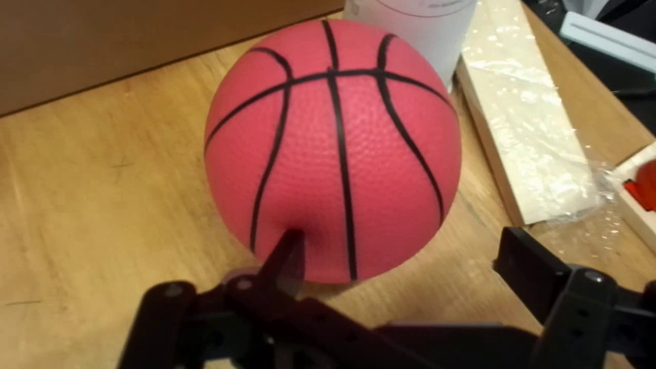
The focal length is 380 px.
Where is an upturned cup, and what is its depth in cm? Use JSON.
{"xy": [426, 35], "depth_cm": 19.1}
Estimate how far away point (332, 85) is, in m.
0.135
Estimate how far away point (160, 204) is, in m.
0.226
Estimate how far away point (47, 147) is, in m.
0.235
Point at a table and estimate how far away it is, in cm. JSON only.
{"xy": [103, 199], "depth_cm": 22.6}
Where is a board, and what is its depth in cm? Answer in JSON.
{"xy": [522, 123], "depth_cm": 23.2}
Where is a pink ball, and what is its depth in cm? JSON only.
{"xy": [328, 153], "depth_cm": 13.4}
